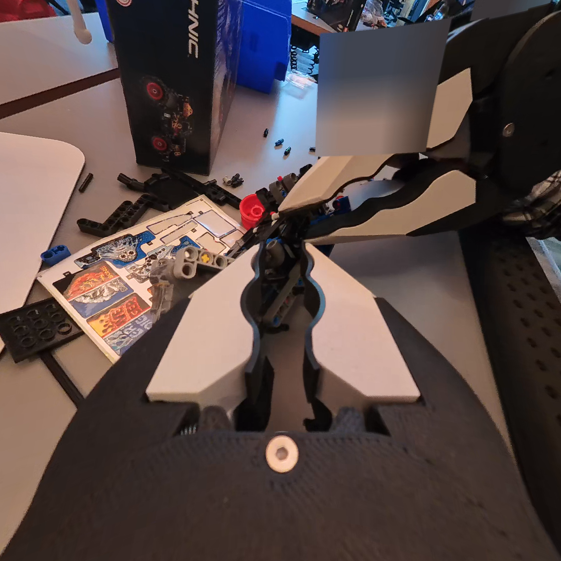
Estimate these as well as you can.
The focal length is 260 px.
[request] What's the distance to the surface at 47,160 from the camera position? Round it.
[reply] roughly 9 in
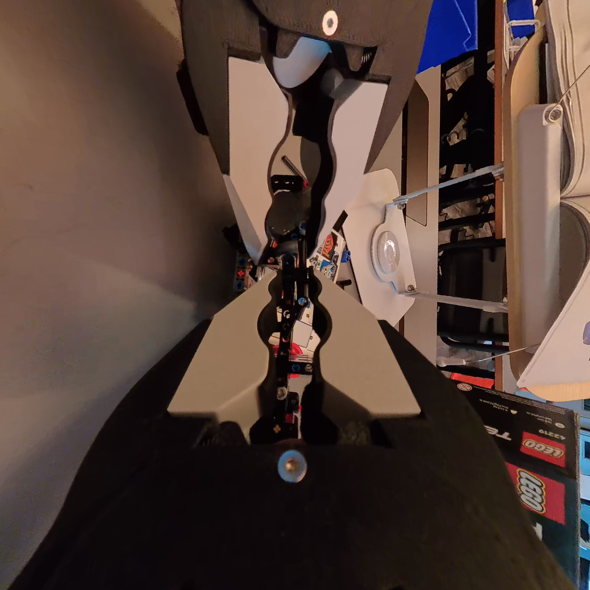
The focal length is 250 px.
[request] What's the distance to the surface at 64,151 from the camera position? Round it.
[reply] roughly 5 in
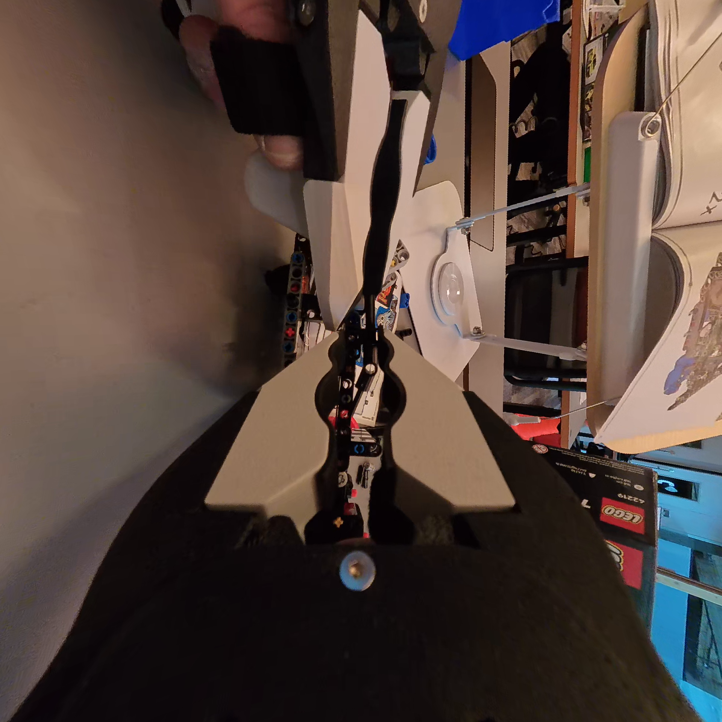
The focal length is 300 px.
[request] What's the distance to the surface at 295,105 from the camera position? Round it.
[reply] roughly 4 in
